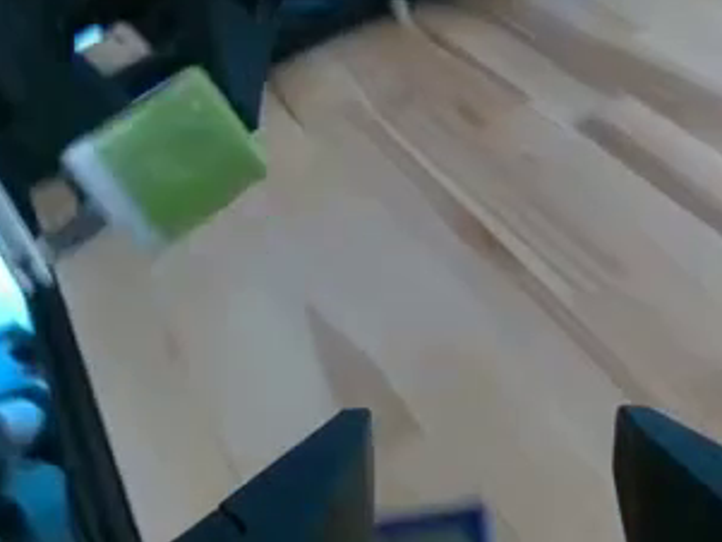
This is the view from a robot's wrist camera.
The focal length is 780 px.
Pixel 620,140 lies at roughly 451 millimeters from the camera.
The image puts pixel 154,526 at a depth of 361 millimeters.
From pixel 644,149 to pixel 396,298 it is 169 millimeters.
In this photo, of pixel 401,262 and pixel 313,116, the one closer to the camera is pixel 401,262.
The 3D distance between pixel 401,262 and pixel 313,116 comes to 169 millimeters.
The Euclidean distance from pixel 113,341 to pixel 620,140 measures 314 millimeters.
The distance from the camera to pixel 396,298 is 415 millimeters.
